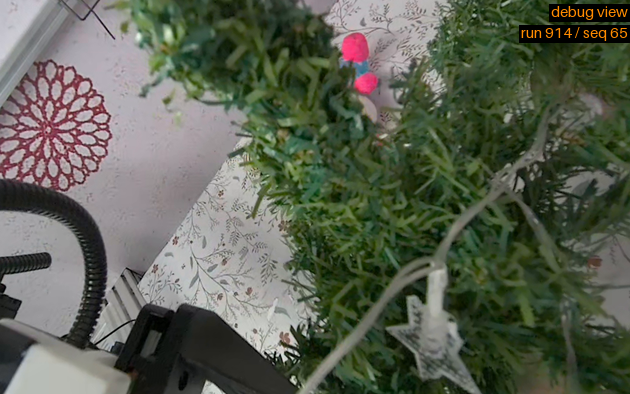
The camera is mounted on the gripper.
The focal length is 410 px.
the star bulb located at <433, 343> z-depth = 159 mm
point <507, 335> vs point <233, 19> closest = point <233, 19>
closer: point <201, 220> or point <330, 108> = point <330, 108>
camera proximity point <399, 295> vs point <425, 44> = point <399, 295>
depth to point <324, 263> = 166 mm
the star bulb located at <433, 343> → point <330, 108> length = 89 mm
